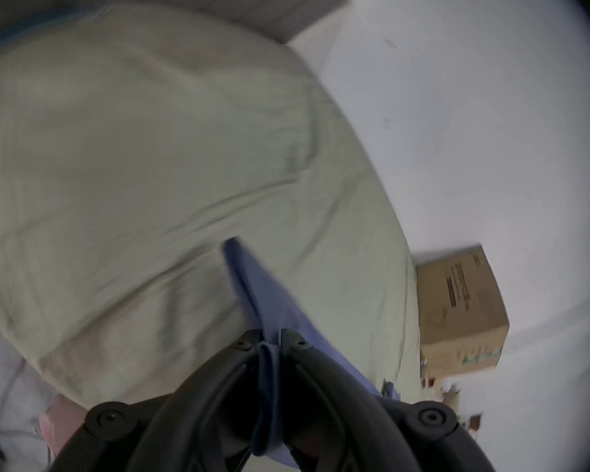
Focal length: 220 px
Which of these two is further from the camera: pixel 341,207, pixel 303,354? Pixel 341,207
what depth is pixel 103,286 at 4.0 in
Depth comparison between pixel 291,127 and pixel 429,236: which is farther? Pixel 429,236
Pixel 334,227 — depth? 16.0 in
